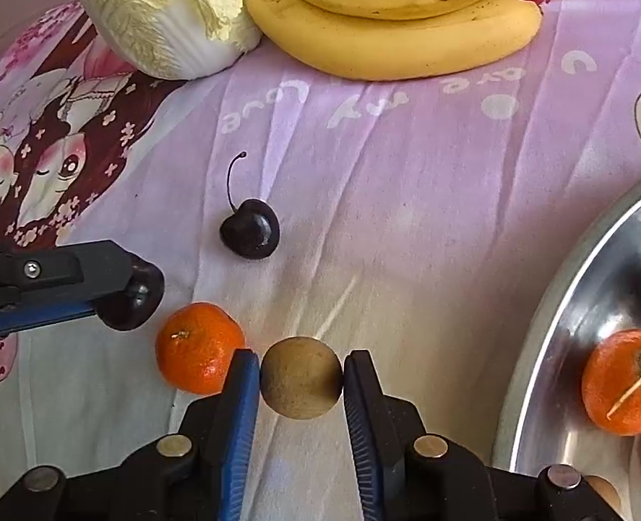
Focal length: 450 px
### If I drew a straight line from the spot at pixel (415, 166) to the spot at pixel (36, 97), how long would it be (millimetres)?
385 mm.

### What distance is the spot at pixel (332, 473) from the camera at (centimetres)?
16.3 cm.

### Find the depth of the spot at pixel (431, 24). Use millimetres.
206 mm.

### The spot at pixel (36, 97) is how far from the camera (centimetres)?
35.9 cm.

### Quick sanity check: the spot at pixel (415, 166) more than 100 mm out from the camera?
Yes.

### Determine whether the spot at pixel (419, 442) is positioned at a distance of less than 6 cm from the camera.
No.

